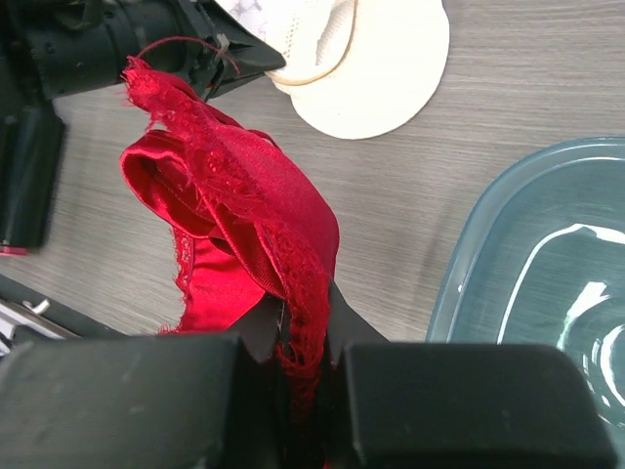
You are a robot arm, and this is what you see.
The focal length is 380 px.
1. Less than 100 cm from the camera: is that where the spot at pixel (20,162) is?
yes
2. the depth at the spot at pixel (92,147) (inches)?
20.7 in
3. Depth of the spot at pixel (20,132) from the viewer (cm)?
49.9 cm
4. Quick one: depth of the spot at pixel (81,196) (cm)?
52.3 cm
